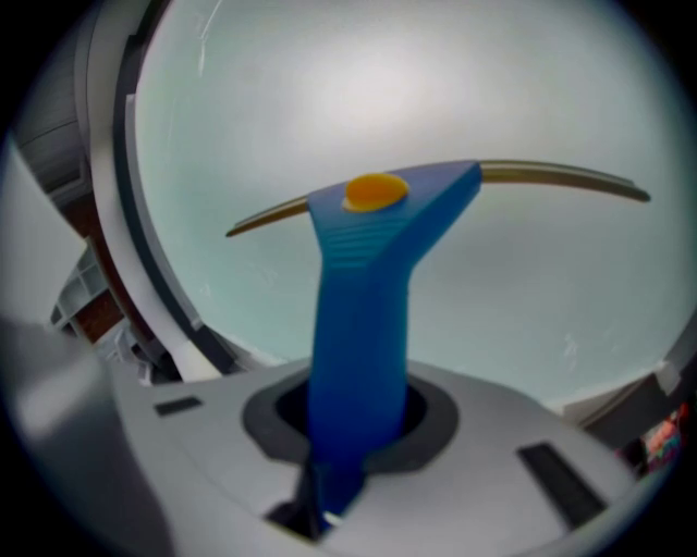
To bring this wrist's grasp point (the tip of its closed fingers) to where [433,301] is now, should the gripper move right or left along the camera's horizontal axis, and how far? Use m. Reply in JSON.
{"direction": "right", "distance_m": 0.069}

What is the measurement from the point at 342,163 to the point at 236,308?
334 mm

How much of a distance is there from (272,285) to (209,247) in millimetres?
155

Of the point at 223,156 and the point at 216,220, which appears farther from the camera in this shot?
the point at 216,220

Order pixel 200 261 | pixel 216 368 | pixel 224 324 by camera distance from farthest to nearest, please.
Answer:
pixel 216 368
pixel 224 324
pixel 200 261

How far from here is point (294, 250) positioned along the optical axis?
0.14 metres

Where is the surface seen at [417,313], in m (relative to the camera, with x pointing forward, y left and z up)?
(0.128, -0.054, -0.033)

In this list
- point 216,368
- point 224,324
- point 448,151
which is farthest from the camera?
point 216,368

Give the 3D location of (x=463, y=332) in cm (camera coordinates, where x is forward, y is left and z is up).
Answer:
(11.9, -9.4, -5.0)

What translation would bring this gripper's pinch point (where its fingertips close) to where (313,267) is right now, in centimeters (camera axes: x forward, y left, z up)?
(4.0, 2.9, 5.9)

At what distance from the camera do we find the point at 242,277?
8.48 inches

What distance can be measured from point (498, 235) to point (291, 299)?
201mm

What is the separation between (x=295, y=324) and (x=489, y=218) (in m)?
0.23

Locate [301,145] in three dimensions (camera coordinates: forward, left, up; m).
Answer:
(0.095, 0.036, 0.090)

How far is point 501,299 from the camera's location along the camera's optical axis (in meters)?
0.09

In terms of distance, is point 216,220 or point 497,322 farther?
point 216,220

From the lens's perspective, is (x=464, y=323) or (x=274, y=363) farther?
(x=274, y=363)

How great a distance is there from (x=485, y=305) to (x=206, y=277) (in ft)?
1.54

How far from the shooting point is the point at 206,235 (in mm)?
208

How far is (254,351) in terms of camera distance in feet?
1.35

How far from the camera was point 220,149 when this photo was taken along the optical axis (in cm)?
11.9

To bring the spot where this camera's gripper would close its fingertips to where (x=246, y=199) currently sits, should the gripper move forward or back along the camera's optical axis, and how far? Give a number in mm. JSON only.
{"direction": "forward", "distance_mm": 31}

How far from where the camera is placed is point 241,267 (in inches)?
7.93

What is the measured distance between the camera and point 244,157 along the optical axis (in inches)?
4.51

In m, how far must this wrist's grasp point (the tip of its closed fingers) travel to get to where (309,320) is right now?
0.10

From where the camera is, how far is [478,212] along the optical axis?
7.7 centimetres
